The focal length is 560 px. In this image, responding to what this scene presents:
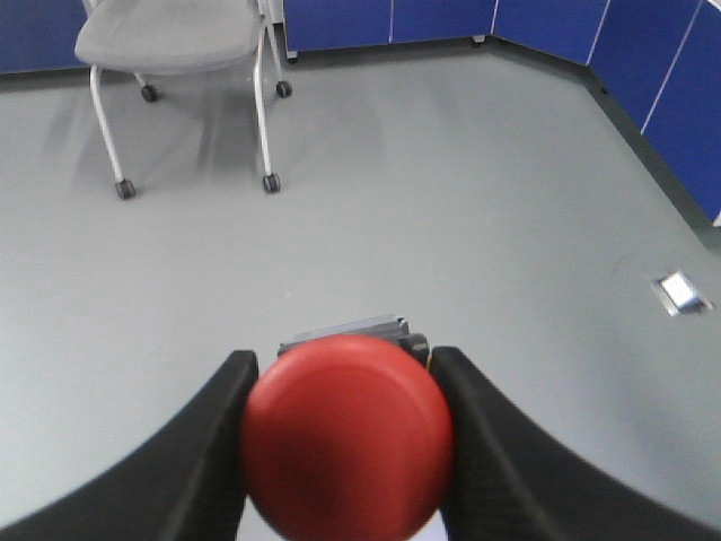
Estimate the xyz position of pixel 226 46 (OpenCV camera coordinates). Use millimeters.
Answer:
(-339, -565, 1386)

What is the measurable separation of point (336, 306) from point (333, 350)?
50.45 inches

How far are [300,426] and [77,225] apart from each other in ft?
5.483

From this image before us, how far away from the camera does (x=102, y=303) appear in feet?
4.555

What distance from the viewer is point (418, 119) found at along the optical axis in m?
1.896

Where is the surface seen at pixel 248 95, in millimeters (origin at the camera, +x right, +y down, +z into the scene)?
(-403, -633, 1987)

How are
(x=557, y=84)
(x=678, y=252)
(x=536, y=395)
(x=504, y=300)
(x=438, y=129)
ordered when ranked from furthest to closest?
1. (x=557, y=84)
2. (x=438, y=129)
3. (x=678, y=252)
4. (x=504, y=300)
5. (x=536, y=395)

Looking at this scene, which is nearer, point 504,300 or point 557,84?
point 504,300

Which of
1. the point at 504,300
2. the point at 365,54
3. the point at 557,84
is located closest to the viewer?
the point at 504,300

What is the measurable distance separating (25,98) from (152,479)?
7.651 ft

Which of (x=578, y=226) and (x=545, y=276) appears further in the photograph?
(x=578, y=226)

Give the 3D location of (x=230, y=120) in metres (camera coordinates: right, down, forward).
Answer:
(-0.445, -0.515, 1.888)

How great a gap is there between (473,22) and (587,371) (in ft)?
4.608

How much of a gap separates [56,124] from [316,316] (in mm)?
1216

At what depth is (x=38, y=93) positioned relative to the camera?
6.551ft

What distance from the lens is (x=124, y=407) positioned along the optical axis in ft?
3.985

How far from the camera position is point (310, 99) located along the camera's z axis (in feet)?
6.463

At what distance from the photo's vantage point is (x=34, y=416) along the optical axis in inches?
47.25

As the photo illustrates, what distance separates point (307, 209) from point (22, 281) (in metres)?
0.769

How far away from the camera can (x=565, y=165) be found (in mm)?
1738

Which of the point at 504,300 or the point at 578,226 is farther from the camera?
the point at 578,226

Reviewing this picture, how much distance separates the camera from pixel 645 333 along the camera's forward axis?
53.14 inches

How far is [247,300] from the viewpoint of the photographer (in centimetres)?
139.6
